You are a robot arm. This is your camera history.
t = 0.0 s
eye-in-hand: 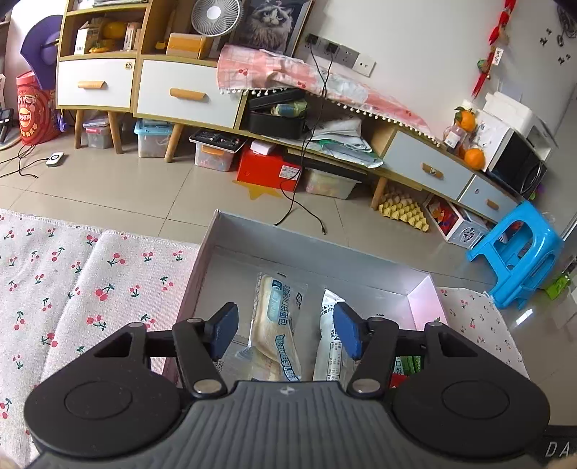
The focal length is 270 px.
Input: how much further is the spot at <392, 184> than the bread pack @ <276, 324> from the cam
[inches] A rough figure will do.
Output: 43
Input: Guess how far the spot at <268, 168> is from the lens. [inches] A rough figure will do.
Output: 37
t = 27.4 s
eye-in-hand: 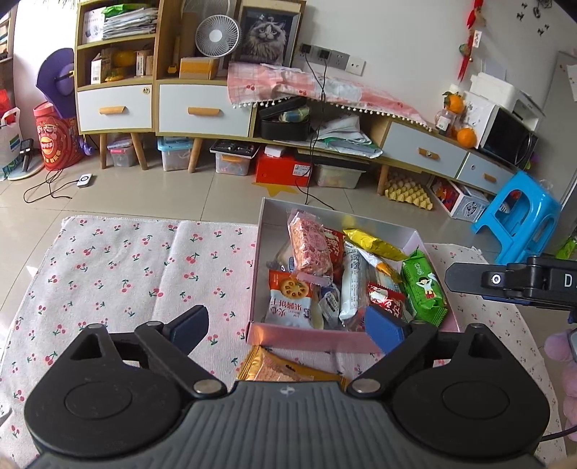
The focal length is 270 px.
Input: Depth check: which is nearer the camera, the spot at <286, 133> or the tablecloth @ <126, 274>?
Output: tablecloth @ <126, 274>
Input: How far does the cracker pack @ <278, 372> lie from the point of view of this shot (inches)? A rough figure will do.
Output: 8
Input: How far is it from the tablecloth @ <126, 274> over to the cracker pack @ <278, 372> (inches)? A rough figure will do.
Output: 8
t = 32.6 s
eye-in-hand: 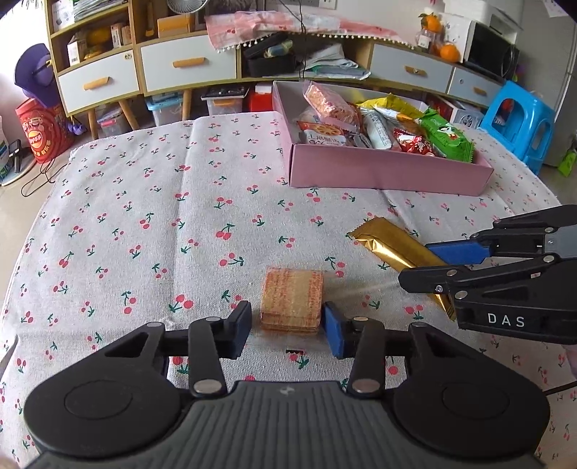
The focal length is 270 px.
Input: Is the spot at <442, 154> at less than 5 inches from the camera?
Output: No.
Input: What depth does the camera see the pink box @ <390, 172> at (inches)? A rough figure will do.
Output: 9
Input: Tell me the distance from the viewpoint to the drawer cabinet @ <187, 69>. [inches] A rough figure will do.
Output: 31
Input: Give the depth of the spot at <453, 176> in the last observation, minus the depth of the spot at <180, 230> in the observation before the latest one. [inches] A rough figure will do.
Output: -4
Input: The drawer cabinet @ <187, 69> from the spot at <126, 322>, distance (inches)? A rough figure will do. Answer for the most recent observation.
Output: 39
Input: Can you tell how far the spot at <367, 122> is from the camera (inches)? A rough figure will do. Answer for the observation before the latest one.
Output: 44
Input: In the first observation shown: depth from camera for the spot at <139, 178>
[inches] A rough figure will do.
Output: 32
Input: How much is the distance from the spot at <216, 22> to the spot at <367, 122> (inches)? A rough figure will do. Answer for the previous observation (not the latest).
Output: 31
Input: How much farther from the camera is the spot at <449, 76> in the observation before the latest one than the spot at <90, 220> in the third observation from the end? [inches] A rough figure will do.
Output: 15
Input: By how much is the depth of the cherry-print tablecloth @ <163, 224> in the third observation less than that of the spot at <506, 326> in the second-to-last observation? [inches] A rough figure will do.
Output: 5
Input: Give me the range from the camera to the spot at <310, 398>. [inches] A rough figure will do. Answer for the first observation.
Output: 2
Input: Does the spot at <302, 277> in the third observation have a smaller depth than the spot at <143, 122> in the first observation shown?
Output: Yes.
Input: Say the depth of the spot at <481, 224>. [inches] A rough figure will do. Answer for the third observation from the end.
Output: 44
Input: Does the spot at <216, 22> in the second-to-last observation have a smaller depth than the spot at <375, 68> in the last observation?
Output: Yes.
